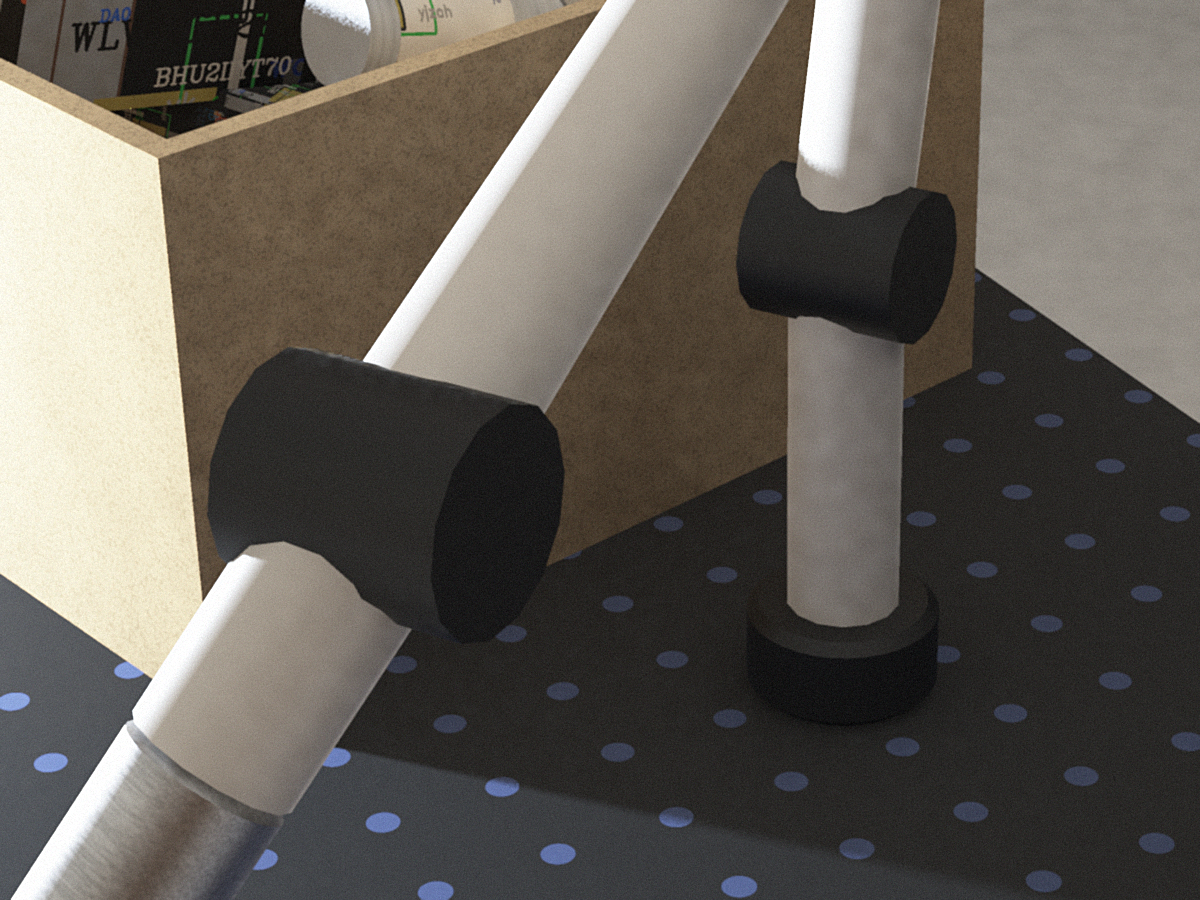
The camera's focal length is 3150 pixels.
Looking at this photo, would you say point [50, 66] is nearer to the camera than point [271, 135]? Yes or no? No
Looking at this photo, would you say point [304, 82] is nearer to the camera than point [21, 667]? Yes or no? No
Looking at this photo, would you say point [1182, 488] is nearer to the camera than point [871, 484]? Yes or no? No
